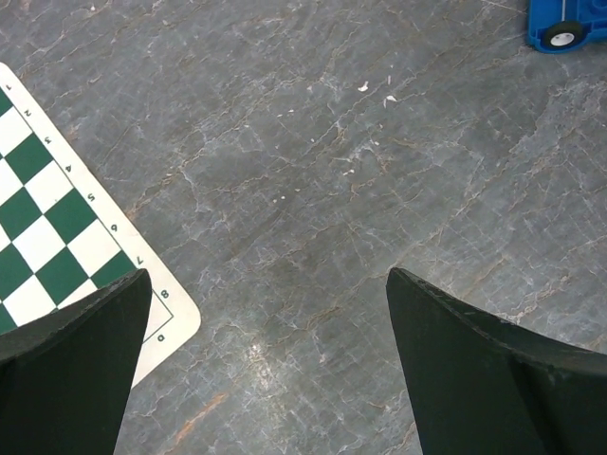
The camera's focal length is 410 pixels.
left or right of the jaws: the blue toy car
Answer:
Right
